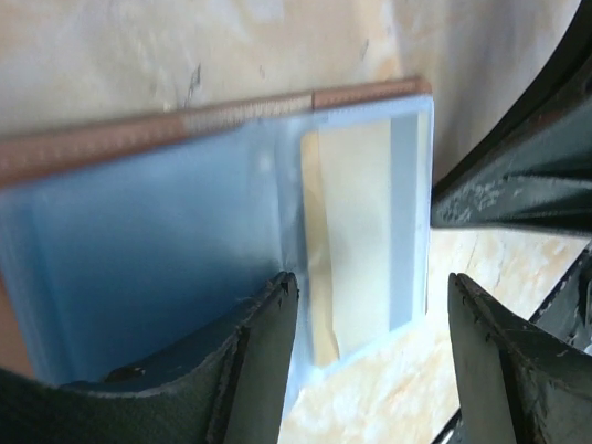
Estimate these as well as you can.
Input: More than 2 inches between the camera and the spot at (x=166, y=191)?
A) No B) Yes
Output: B) Yes
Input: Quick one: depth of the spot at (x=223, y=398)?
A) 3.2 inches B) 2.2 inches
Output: A) 3.2 inches
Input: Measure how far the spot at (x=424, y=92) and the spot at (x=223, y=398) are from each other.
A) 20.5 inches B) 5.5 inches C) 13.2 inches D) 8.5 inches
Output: B) 5.5 inches
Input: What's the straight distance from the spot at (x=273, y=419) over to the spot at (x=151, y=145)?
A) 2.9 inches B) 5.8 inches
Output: A) 2.9 inches
